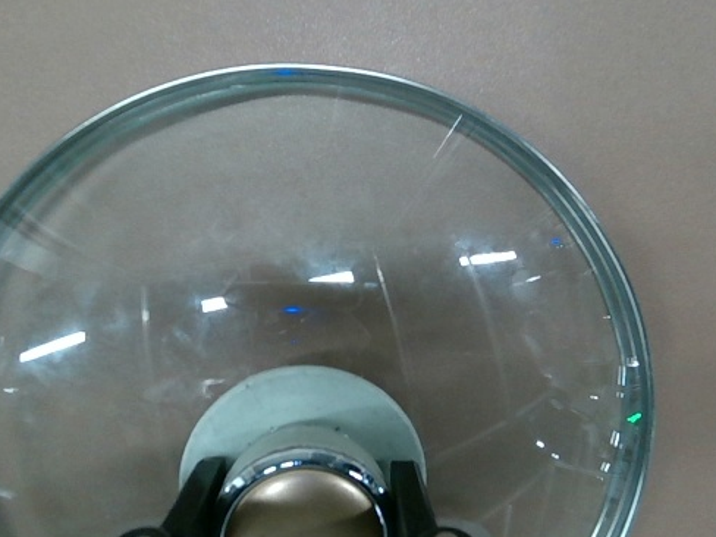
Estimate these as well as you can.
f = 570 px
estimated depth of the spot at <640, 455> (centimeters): 20
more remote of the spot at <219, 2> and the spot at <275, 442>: spot at <219, 2>
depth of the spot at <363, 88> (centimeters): 18
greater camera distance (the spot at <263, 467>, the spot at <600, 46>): spot at <600, 46>
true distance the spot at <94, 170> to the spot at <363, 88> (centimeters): 9
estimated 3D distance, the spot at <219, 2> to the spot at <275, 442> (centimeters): 14
